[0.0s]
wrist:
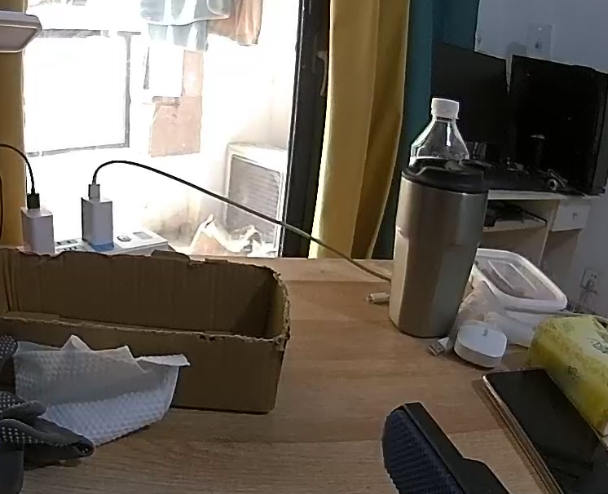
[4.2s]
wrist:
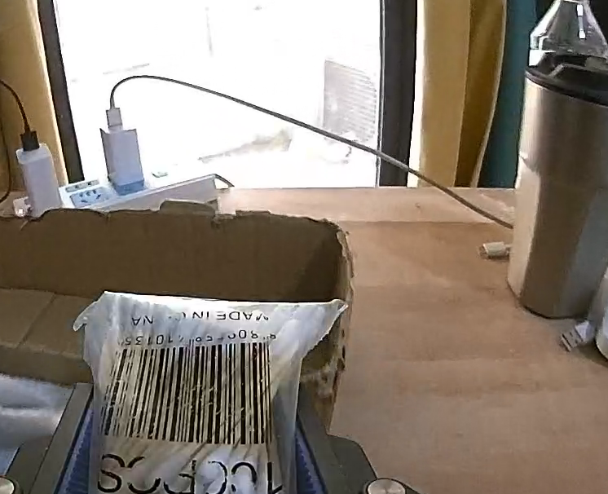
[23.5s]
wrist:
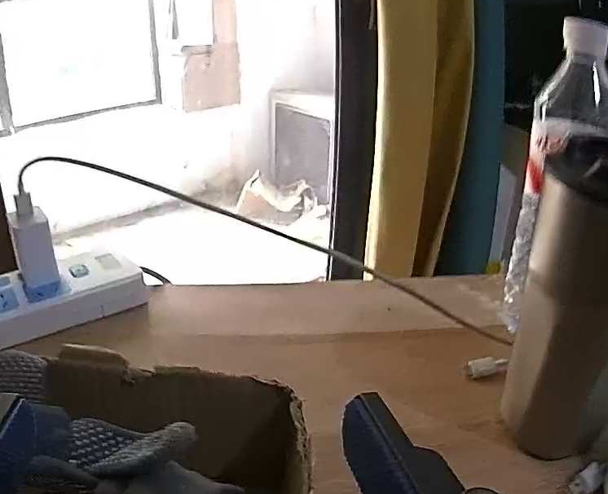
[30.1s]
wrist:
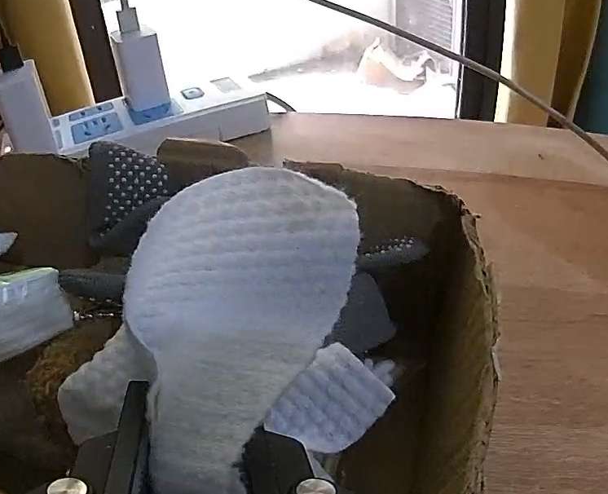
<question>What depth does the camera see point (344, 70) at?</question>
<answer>201.2 cm</answer>
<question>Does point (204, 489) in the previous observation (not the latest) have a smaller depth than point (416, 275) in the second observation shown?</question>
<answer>Yes</answer>
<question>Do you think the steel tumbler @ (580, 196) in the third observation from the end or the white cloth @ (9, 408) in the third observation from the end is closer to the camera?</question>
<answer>The white cloth</answer>
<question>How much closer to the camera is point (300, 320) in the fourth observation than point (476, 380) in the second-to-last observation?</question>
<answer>22.3 cm</answer>
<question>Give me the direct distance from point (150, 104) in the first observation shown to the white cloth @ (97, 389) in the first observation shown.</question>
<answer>181.5 cm</answer>
